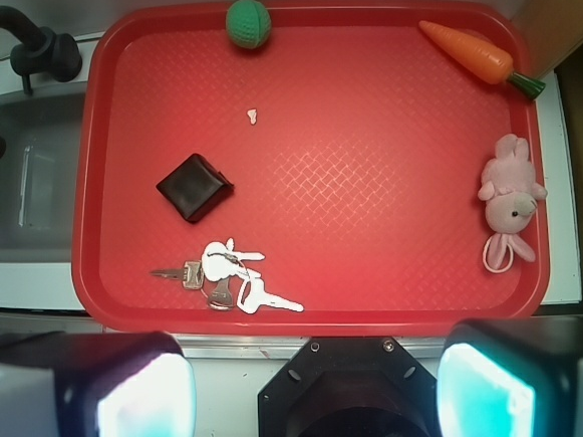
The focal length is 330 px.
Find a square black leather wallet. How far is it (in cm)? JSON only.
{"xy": [195, 186], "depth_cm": 31.1}
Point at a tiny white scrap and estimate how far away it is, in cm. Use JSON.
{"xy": [252, 115], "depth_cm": 33.1}
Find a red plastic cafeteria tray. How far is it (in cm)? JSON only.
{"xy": [523, 288], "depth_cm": 31.3}
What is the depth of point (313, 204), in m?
0.33
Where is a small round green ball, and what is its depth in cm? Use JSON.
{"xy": [247, 22], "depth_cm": 31.1}
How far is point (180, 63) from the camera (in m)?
0.34
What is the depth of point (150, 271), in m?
0.32
